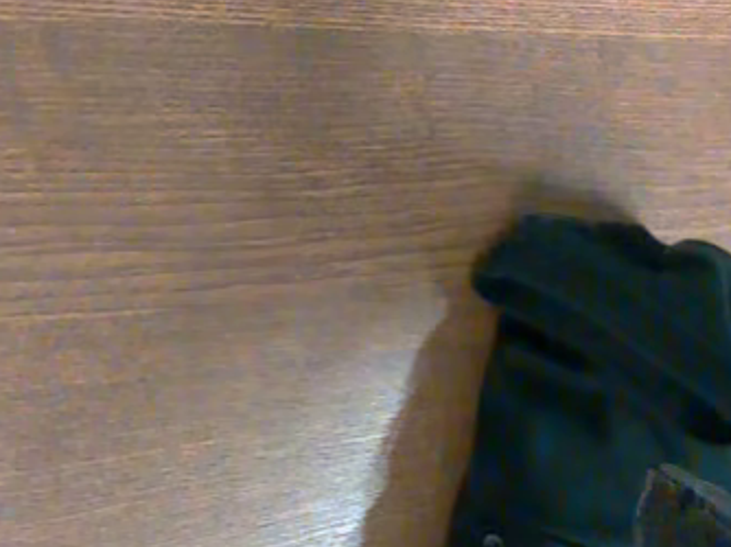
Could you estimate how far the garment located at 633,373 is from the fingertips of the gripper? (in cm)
The gap is 21.6 cm.

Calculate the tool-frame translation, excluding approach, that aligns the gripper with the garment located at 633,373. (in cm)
Move the gripper 12.8 cm right and 8.6 cm down.

